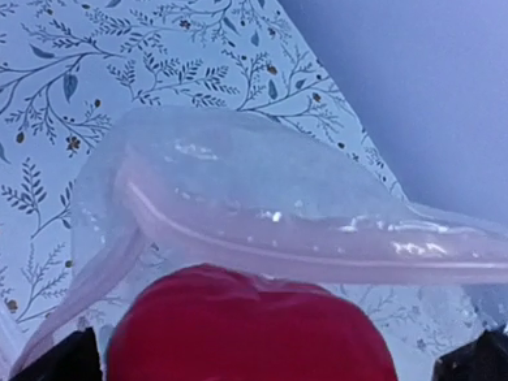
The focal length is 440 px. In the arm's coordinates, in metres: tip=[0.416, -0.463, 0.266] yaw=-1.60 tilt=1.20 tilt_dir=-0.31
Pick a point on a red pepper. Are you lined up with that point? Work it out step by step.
Red pepper: pixel (229, 363)
Where the gripper would land if lowered straight down: (286, 361)
Error right in the image ≈ -0.017 m
Error up in the image ≈ -0.003 m
Image right, in the arm's axes = (cos(yaw), sin(yaw)) = (cos(-1.60), sin(-1.60)) = (-0.029, -1.000)
Image up, in the arm's axes = (-sin(yaw), cos(yaw)) = (1.000, -0.029)
Move = error right × image right + error up × image up = -0.017 × (-0.029, -1.000) + (-0.003) × (1.000, -0.029) = (-0.003, 0.017) m
Target = tip + move = (0.416, -0.463) + (-0.003, 0.017) = (0.413, -0.446) m
Distance to move = √((-0.003)² + 0.017²) = 0.017 m
Lined up (within 0.02 m)? 0.017 < 0.02, so yes
